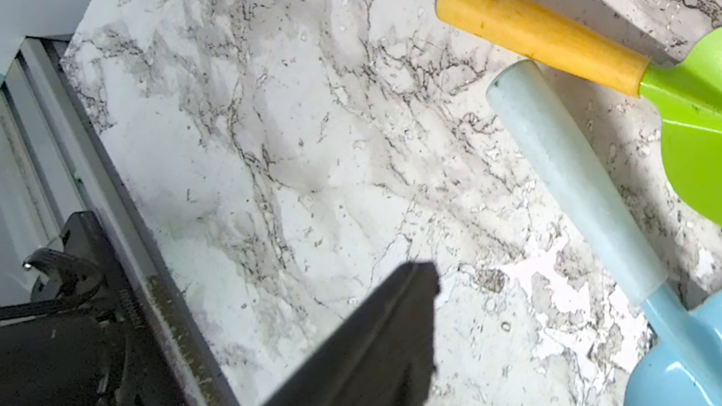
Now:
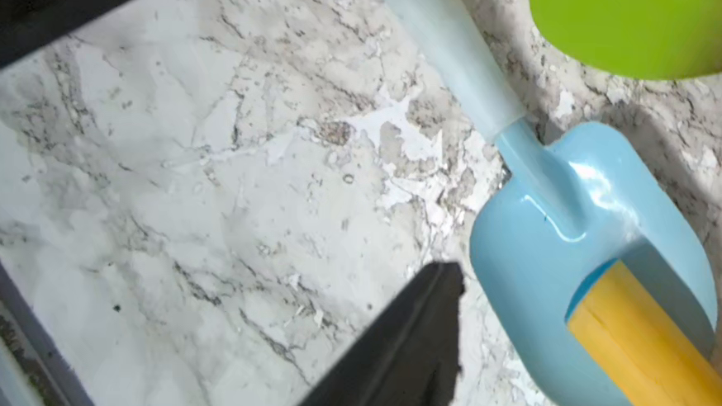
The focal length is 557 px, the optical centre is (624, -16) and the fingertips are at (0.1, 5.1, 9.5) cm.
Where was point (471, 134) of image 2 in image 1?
[615, 289]
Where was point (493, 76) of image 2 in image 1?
[635, 241]
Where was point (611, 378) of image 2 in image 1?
out of view
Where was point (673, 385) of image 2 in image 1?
out of view
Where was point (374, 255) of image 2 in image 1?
out of view
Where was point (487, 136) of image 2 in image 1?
[633, 299]
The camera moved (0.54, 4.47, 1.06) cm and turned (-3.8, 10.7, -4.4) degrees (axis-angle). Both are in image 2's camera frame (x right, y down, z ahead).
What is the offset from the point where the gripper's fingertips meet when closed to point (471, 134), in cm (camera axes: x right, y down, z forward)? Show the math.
In image 1: (615, 289)
Lens distortion: small, but non-square pixels can throw off triangulation
Depth by eye ≈ 22.3 cm
Right of the camera ≈ -6.1 cm
Down from the camera ≈ 5.6 cm
Offset = (right, down, depth) - fingertips = (-6.1, 5.6, 22.3) - (0.1, 5.1, 9.5) = (-6.2, 0.5, 12.8) cm
If I closed now, would that point be between the fingertips? no
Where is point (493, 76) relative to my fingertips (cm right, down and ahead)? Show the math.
In image 1: (635, 241)
Lens distortion: small, but non-square pixels can throw off triangulation
Depth by eye ≈ 20.8 cm
Right of the camera ≈ -4.9 cm
Down from the camera ≈ 3.2 cm
Offset = (right, down, depth) - fingertips = (-4.9, 3.2, 20.8) - (0.1, 5.1, 9.5) = (-5.0, -1.9, 11.3) cm
If I closed now, would that point be between the fingertips? no
